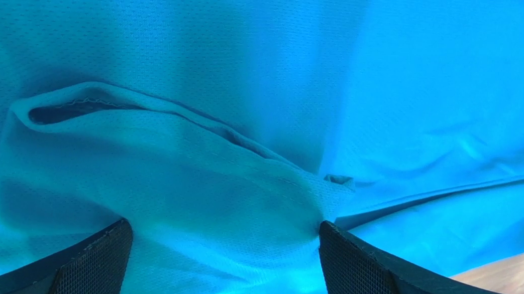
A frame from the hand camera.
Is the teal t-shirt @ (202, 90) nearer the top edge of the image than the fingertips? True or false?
true
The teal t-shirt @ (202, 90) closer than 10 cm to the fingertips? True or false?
true
